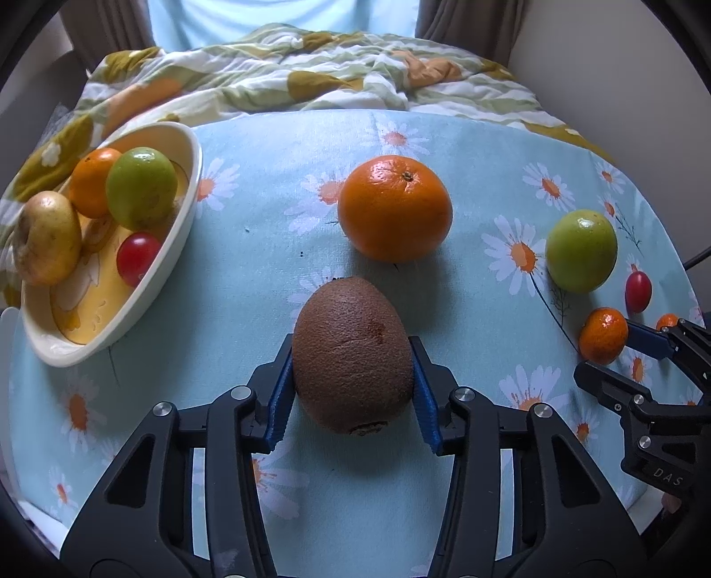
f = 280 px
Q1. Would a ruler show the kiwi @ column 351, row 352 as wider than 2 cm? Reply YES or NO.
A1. YES

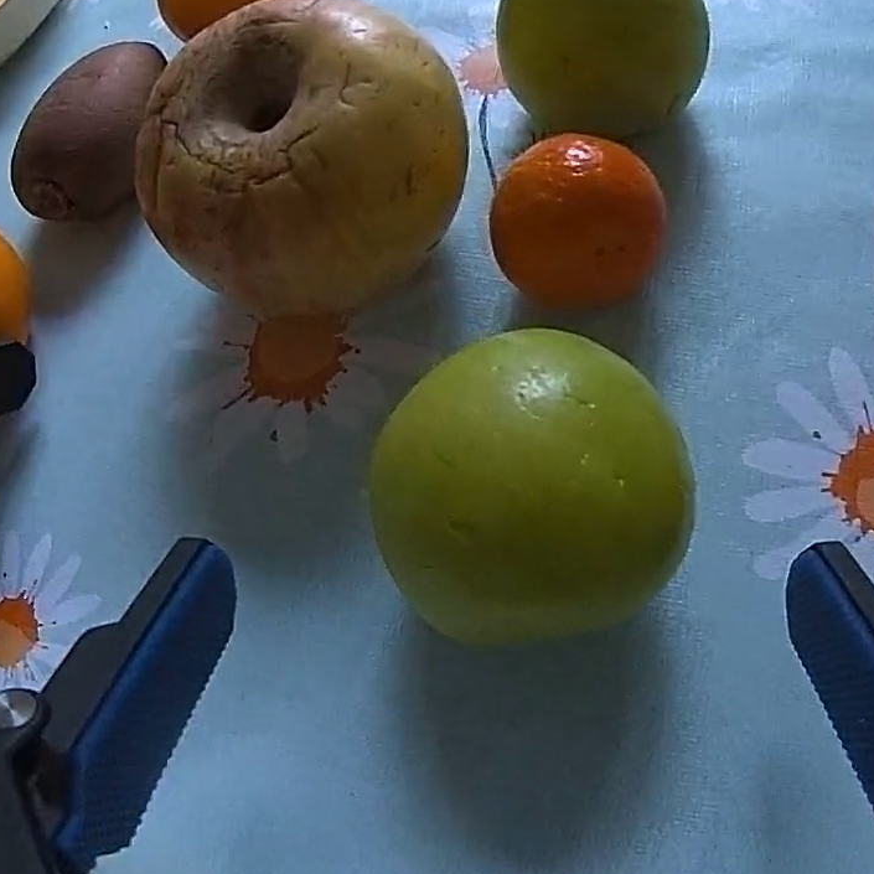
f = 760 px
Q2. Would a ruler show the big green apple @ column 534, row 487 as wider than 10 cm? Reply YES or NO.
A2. NO

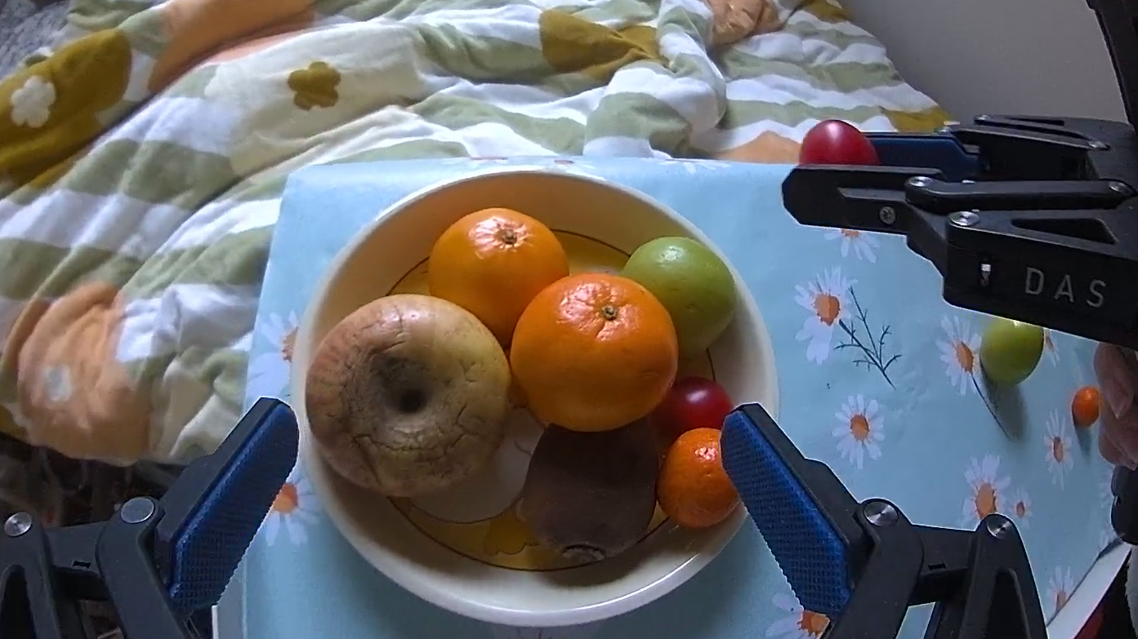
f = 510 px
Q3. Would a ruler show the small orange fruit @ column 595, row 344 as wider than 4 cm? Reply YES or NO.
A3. YES

